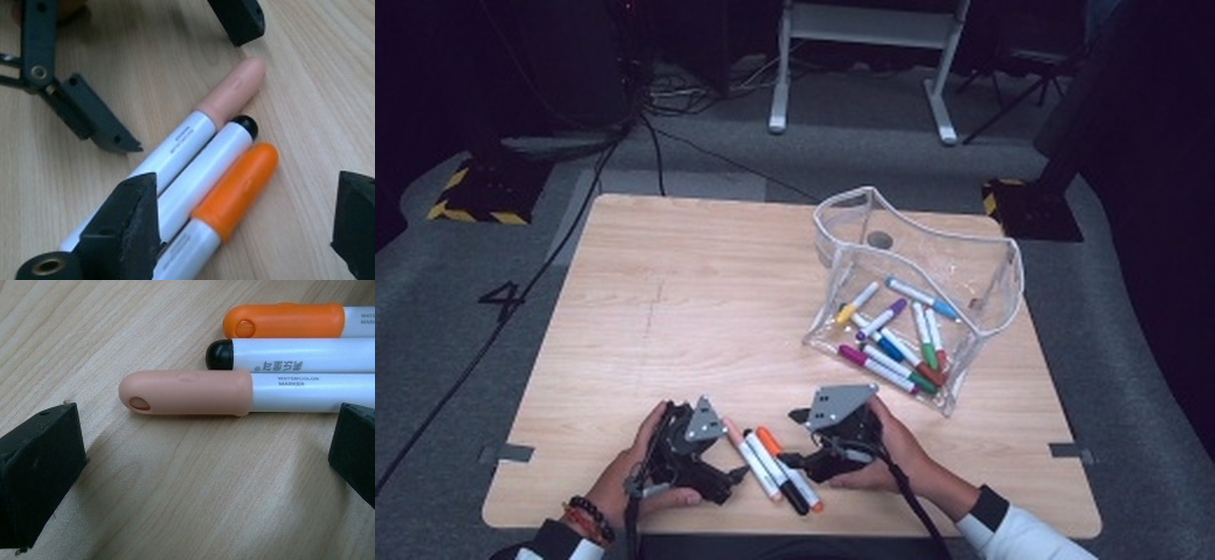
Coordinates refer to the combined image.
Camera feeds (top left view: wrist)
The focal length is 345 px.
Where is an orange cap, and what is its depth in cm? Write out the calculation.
Position in the image: (239, 185)
Endpoints: (225, 175), (256, 200)
Size in the image = √((256 - 225)² + (200 - 175)²) = 40 px
Physical size ≈ 1.6 cm
Distance = focal length × physical size / size in the image = 345 × 1.6 / 40 = 13.8 cm
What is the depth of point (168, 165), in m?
0.142
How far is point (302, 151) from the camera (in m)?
0.164
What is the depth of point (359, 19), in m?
0.211
